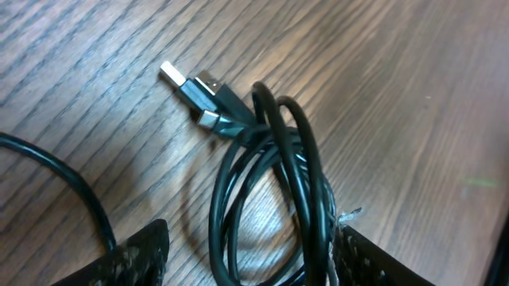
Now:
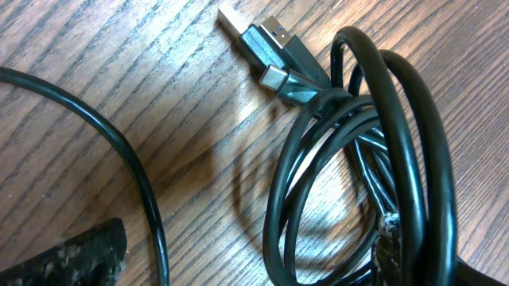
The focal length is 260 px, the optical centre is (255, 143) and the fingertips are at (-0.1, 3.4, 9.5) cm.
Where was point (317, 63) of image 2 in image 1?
[244, 105]
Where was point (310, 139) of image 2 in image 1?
[241, 165]
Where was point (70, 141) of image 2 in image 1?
[22, 186]
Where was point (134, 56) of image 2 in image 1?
[86, 107]
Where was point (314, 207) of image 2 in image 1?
[254, 222]
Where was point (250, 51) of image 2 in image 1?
[188, 98]
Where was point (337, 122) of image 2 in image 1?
[262, 149]
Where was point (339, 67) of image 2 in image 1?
[260, 108]
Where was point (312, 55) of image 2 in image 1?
[239, 98]
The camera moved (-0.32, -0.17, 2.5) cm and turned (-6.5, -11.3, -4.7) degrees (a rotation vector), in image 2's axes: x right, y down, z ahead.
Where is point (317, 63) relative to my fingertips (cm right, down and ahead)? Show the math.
Match in image 1: (244, 105)
Lens distortion: small, but the point shifts too little to triangulate reliably
Depth by eye ≈ 11.1 cm
Right of the camera = (x - centre x) * depth / focal length = (317 - 255) * 11.1 / 260 = 2.6 cm
Down from the camera = (y - centre y) * depth / focal length = (63 - 143) * 11.1 / 260 = -3.4 cm
Offset = (right, down, depth) - fingertips = (2.6, -3.4, 11.1) - (-0.1, 3.4, 9.5) = (2.7, -6.8, 1.6) cm
Between the fingers? no
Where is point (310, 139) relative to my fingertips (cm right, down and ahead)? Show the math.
Match in image 1: (241, 165)
Lens distortion: small
With the camera's turn undone = (241, 165) rotated by (6.5, 11.3, 4.7) degrees = (292, 136)
Parallax in x = 292 - 310 = -18 px
Pixels from centre = 292 - 255 = 37 px
Depth = (focal length * move right - pixels from centre * move ahead) / parallax = (260 * (-0.32) - 37 * 2.5) / (-18) = (-83.2 - 92.5) / (-18) = -175.7 / (-18) = 9.8 cm
Right of the camera = (x - centre x) * depth / focal length = (310 - 255) * 9.8 / 260 = 2.1 cm
Down from the camera = (y - centre y) * depth / focal length = (139 - 143) * 9.8 / 260 = -0.2 cm
Offset = (right, down, depth) - fingertips = (2.1, -0.2, 9.8) - (-0.1, 3.4, 9.5) = (2.2, -3.6, 0.3) cm
Between the fingers? no
